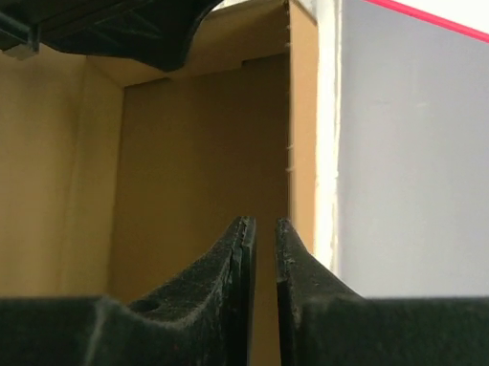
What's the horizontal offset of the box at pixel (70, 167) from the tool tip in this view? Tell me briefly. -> Best guess: 11.0 cm to the left.
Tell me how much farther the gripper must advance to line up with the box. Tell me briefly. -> About 6.7 cm.
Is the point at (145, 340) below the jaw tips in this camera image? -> Yes.
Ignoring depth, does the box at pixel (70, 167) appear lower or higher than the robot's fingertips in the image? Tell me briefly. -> The box at pixel (70, 167) is higher in the image.
